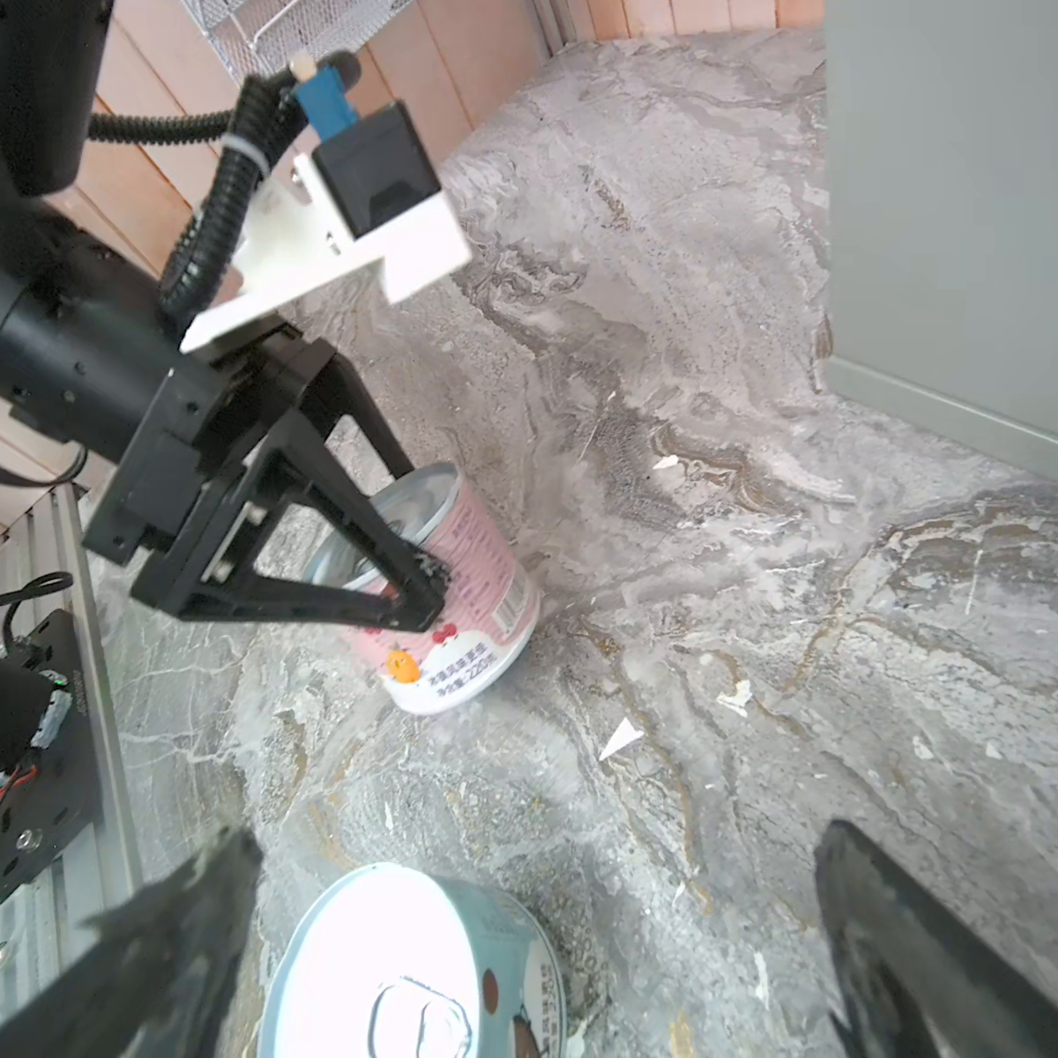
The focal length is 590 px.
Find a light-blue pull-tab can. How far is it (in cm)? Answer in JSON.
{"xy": [411, 962], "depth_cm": 17.1}
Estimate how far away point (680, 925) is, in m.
0.20
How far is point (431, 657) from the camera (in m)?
0.21
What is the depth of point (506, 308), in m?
0.44
